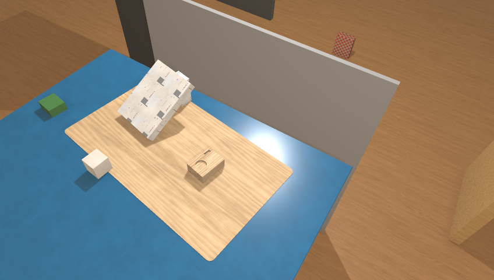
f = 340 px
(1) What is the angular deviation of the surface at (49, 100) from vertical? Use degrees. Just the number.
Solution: 90
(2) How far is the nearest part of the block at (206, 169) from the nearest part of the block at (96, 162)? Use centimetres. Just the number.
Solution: 23.5
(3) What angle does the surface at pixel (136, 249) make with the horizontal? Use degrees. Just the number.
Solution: 0
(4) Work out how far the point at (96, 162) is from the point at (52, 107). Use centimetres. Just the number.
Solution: 33.4
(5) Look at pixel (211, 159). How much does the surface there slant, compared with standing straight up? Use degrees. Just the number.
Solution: 90
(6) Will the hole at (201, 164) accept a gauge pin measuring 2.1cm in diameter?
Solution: yes
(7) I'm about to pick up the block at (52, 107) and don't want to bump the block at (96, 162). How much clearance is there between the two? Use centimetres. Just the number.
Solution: 27.7
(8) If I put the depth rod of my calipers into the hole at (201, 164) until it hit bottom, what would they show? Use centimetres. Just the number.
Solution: 0.6
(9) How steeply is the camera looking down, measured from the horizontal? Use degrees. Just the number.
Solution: 50
